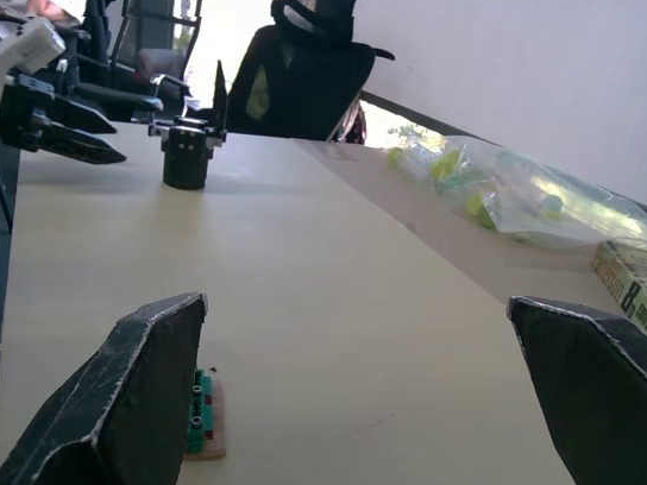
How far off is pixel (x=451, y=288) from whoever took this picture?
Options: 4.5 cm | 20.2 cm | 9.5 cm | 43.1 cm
43.1 cm
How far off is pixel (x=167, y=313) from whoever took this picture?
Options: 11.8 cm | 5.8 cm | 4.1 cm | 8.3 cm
8.3 cm
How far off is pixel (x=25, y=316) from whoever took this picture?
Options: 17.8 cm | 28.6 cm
28.6 cm
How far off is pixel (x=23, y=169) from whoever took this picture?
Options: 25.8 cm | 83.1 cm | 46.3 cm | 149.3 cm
46.3 cm
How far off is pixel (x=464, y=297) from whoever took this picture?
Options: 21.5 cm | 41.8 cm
41.8 cm
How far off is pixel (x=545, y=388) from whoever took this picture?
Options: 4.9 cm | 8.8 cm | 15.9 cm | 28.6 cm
8.8 cm
